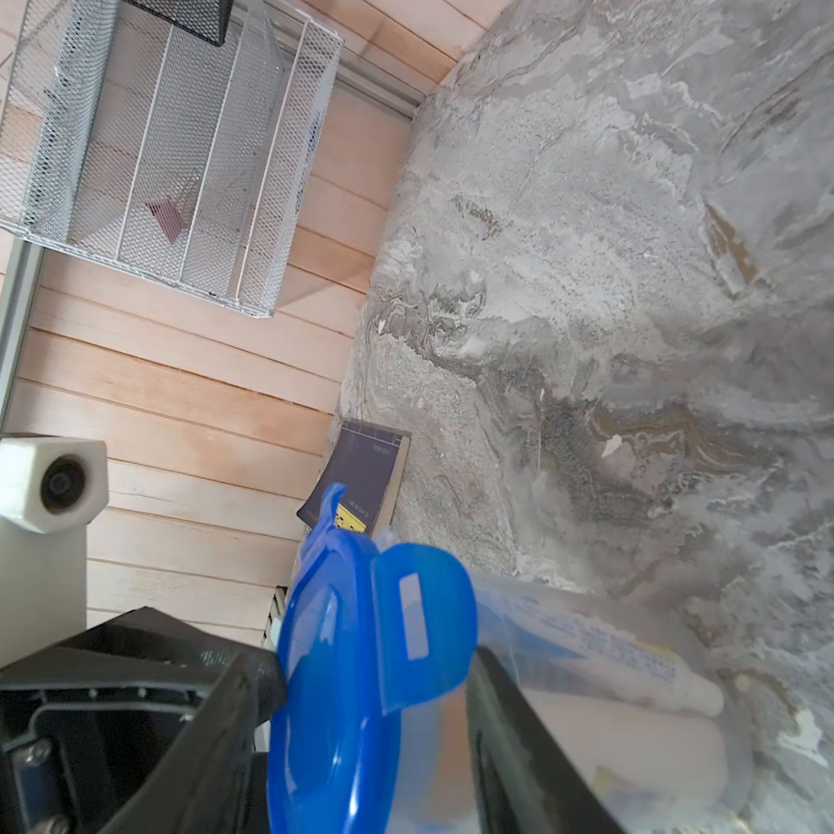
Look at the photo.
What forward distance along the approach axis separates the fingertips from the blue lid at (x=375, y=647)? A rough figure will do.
1 centimeter.
